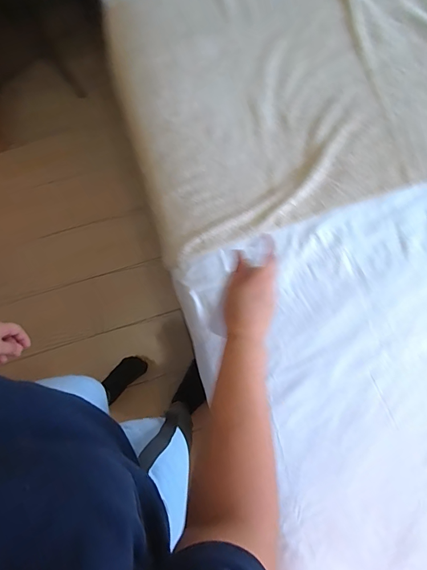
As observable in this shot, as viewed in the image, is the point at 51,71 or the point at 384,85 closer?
the point at 384,85

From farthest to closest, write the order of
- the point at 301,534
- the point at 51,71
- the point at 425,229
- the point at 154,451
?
the point at 51,71 → the point at 425,229 → the point at 301,534 → the point at 154,451

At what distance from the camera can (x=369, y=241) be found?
0.787 meters

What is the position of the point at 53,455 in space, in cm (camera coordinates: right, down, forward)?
(-10.2, 10.9, 24.9)

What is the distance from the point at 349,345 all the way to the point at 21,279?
112.2cm

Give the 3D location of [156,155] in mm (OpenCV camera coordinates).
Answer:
(-128, -300, 838)

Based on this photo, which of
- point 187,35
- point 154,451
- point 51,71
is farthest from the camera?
point 51,71

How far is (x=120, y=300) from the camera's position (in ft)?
4.257

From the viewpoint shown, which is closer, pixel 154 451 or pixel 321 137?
pixel 154 451

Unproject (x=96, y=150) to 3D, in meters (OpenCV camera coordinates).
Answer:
(-0.462, -0.540, 1.469)

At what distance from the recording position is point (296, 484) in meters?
0.720

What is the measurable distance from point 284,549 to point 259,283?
56.5cm

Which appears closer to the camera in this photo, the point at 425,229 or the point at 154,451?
the point at 154,451

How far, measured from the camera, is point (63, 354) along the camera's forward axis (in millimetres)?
1270

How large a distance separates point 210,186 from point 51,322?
80.7 centimetres

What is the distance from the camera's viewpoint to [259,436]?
14.50 inches

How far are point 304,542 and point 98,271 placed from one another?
99.4 cm

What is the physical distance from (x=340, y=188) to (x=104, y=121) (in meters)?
1.027

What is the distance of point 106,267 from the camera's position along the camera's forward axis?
1.311 m

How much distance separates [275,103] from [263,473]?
0.797m

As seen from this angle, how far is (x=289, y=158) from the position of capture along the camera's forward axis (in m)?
0.820

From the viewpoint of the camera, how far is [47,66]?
1.330m

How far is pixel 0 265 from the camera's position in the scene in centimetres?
134.5
